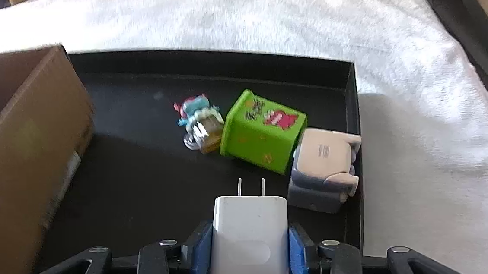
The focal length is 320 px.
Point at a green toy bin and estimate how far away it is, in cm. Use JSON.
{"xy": [264, 132], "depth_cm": 20.8}
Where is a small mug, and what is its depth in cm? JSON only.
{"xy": [199, 124], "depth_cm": 25.1}
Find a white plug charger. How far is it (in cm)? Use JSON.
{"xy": [250, 247], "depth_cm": 12.3}
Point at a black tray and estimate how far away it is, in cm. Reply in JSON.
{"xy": [138, 169], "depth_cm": 24.6}
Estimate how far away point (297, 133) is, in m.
0.21
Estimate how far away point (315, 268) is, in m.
0.09
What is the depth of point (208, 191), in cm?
23.0
